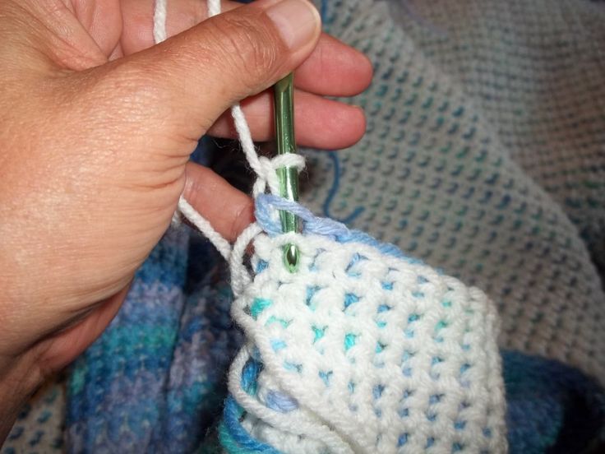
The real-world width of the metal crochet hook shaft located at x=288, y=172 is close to 0.5 cm.
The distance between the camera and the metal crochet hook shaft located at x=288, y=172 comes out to 21.0 cm.
